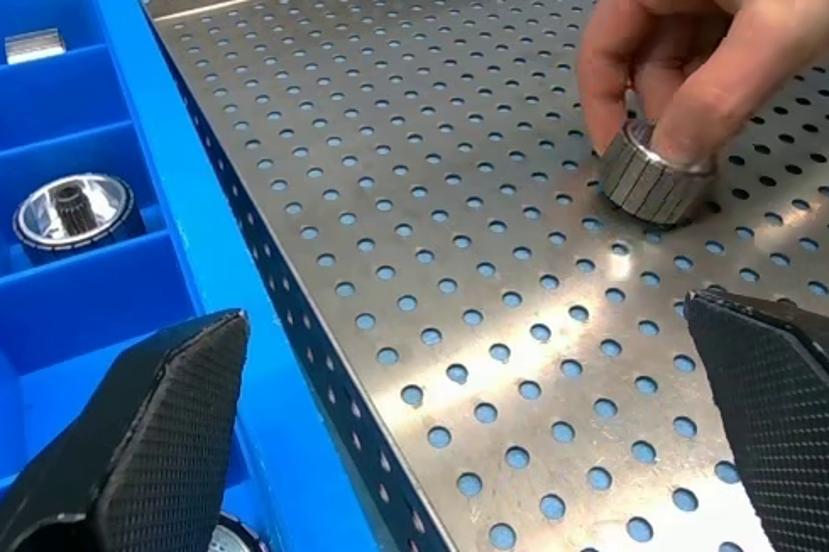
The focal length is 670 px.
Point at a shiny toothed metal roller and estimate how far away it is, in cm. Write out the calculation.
Position in the image: (660, 192)
Edge pixels: (607, 147), (697, 205)
Apparent size = √((697 − 607)² + (205 − 147)²) = 107 px
Real size ≈ 3.7 cm
Distance from the camera = focal length × real size ÷ apparent size = 670 × 3.7 ÷ 107 = 23.2 cm
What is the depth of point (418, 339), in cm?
20.3
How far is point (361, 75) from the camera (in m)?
0.31
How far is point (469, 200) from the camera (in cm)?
24.9
